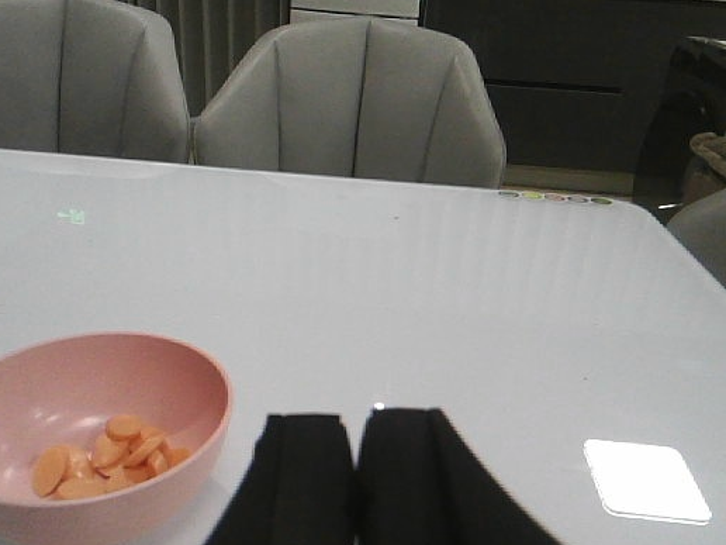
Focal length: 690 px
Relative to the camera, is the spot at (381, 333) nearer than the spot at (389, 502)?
no
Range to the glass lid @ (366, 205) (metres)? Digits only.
no glass lid visible
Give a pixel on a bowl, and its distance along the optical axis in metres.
(83, 440), 0.378 meters
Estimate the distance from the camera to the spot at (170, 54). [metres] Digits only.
1.107
